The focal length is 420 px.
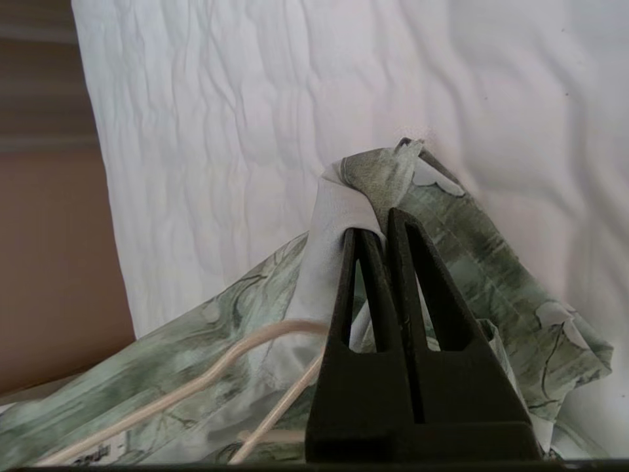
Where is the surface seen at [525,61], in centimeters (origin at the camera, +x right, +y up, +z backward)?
(9.6, 8.0, -18.3)

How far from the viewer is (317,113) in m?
0.31

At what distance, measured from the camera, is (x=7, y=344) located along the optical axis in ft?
4.06

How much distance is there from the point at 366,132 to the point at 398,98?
3.4 centimetres

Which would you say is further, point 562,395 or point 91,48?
point 91,48

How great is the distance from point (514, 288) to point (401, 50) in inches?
5.88

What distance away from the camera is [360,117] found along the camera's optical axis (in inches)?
10.94

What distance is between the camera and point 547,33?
17.3 cm

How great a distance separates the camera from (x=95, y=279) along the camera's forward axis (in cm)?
136.7

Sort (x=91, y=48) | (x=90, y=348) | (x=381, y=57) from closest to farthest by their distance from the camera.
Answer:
(x=381, y=57) → (x=91, y=48) → (x=90, y=348)

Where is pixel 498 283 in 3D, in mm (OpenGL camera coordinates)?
(101, -26, -222)

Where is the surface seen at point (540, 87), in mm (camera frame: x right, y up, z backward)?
(102, 67, -180)

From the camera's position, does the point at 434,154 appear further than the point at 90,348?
No

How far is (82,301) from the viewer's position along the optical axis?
1346mm

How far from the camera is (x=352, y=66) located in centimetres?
27.5

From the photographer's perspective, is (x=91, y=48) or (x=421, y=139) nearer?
(x=421, y=139)

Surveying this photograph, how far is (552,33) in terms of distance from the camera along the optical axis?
17.1 cm

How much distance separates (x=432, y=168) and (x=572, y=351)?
11.9 centimetres

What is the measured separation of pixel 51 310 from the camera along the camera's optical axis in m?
1.30

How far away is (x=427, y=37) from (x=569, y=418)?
0.700ft

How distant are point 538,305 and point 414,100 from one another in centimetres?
13.3

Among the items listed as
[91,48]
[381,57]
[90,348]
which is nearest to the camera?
[381,57]

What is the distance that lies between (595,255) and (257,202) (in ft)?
0.95
